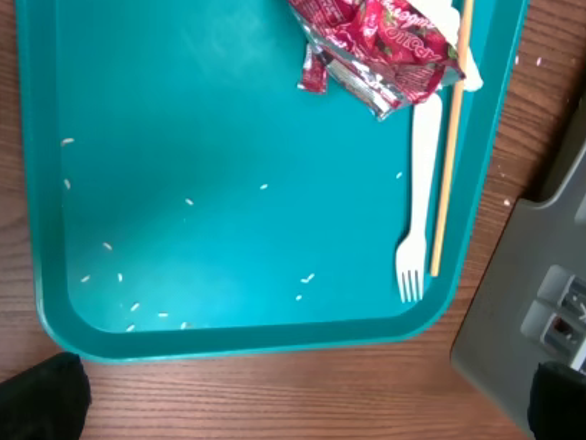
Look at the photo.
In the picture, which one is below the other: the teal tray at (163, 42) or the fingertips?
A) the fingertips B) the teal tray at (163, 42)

A) the fingertips

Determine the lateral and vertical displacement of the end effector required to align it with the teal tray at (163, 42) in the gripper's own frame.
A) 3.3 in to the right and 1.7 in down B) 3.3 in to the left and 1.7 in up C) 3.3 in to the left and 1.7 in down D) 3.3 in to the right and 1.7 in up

B) 3.3 in to the left and 1.7 in up

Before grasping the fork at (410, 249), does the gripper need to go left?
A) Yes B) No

B) No

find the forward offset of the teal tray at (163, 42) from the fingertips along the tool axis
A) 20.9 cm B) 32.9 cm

A) 20.9 cm

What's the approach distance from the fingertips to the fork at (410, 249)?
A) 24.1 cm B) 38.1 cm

A) 24.1 cm

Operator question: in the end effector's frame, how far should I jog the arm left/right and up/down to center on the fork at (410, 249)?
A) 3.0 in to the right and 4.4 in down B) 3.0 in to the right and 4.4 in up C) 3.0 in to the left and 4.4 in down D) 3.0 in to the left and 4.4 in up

A) 3.0 in to the right and 4.4 in down

